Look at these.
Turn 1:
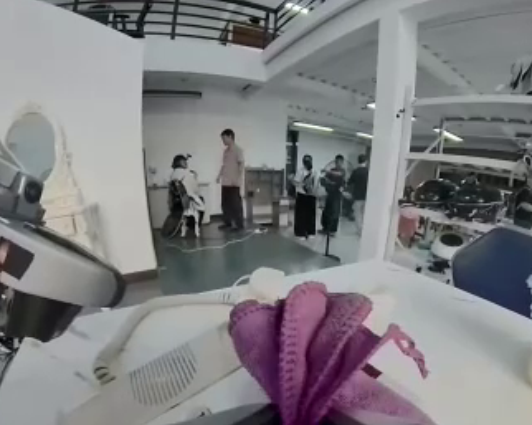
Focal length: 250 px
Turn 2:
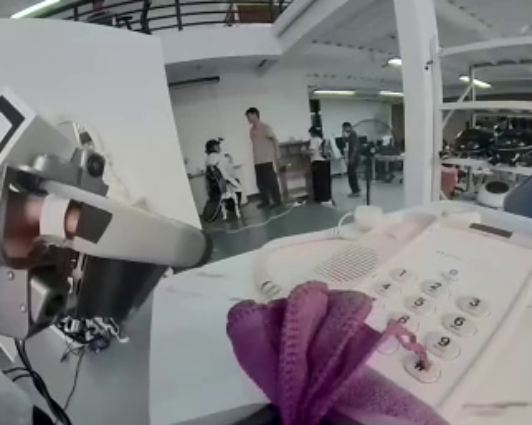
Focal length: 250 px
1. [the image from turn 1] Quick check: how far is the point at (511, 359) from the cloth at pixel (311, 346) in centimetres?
31.0 centimetres.
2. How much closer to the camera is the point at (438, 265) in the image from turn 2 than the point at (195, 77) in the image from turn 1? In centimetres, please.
359.0 centimetres.
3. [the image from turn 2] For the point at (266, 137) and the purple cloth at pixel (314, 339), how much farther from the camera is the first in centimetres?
405.1 centimetres.
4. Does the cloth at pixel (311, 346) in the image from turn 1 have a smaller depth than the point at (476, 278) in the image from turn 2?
Yes.
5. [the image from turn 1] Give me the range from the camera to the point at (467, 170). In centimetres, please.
189.3 centimetres.
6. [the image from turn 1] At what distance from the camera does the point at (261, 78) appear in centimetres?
393.2 centimetres.
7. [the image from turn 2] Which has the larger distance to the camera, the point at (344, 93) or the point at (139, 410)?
The point at (344, 93).
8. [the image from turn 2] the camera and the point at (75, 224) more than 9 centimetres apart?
Yes.
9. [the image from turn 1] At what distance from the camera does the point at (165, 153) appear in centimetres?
436.2 centimetres.
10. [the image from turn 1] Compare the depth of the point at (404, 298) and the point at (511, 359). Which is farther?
The point at (404, 298).
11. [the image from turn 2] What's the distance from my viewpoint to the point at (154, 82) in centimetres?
205.6 centimetres.
